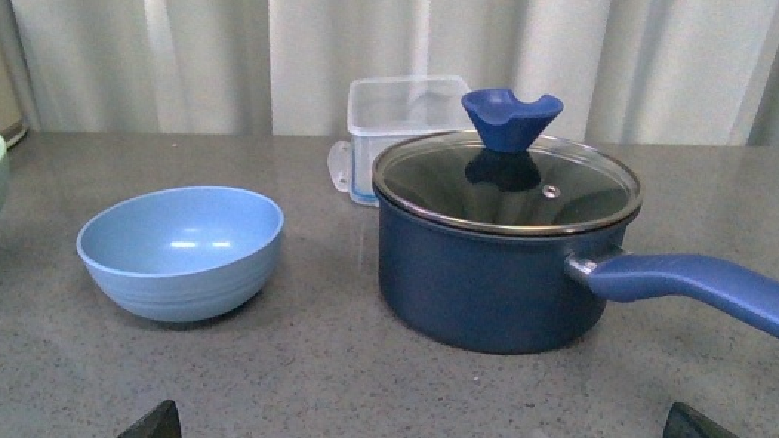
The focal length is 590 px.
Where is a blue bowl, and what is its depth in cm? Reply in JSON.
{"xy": [181, 255], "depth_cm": 44.9}
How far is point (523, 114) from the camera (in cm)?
34.6
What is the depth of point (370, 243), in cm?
49.7
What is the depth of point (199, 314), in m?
0.368
